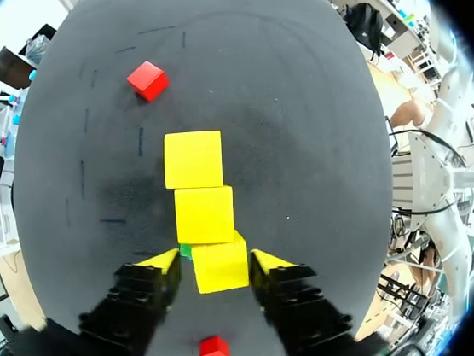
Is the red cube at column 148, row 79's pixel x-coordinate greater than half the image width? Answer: no
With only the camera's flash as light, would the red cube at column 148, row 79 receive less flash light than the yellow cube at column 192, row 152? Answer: yes
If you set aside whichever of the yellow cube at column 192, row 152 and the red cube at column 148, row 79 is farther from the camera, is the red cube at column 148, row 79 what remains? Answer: no
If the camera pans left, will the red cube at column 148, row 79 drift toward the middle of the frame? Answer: yes
